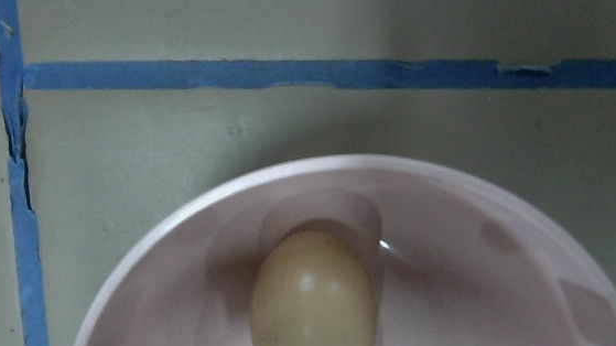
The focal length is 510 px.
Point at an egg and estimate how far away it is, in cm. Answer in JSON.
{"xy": [313, 312], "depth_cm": 14.7}
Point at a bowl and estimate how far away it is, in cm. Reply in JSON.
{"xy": [479, 279], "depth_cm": 16.4}
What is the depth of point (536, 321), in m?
0.155
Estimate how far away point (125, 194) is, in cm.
17.6
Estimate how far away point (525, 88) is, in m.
0.169
